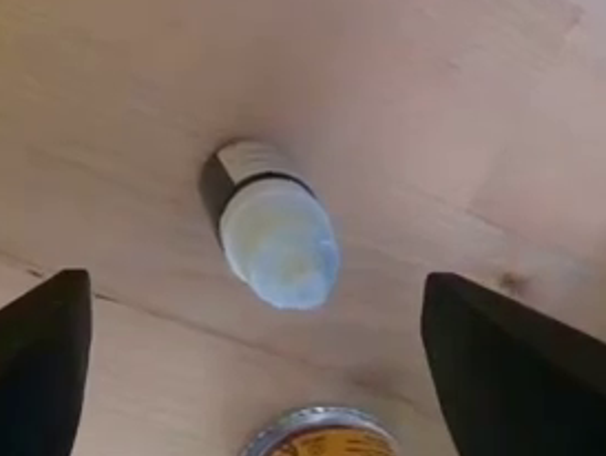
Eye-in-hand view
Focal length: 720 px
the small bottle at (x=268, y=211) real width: 17 mm
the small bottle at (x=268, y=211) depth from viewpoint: 111 mm
